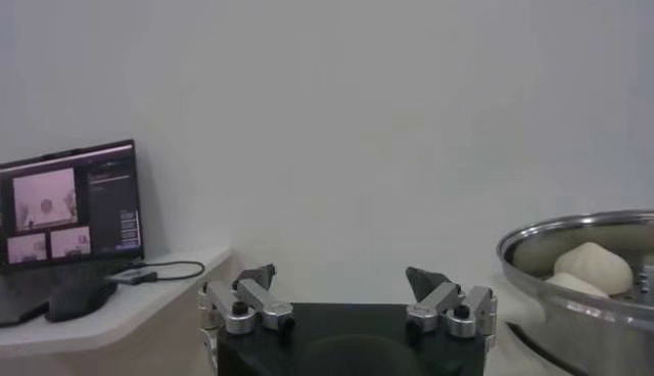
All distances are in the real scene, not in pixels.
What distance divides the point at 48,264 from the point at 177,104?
459 mm

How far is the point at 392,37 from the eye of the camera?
63.5 centimetres

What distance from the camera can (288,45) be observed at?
2.194 ft

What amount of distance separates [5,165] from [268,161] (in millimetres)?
624

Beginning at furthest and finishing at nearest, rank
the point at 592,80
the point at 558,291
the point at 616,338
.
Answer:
1. the point at 592,80
2. the point at 558,291
3. the point at 616,338

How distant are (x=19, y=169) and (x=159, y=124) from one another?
0.355 metres

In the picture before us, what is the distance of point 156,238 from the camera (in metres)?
0.745

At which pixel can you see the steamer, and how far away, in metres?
[572, 295], 0.263 metres

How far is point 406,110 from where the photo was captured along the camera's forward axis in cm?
64.2

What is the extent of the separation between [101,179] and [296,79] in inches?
18.66

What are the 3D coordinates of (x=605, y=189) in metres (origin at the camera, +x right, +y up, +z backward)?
(0.495, 0.000, -0.594)

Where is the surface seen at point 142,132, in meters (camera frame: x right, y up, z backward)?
(-0.409, 0.125, -0.734)

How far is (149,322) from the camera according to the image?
768 millimetres

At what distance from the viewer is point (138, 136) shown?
2.415 feet

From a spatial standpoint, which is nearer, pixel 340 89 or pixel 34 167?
pixel 340 89

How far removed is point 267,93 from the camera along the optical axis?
2.242ft

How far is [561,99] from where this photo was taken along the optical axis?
59.6 cm

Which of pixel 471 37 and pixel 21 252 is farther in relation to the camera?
pixel 21 252
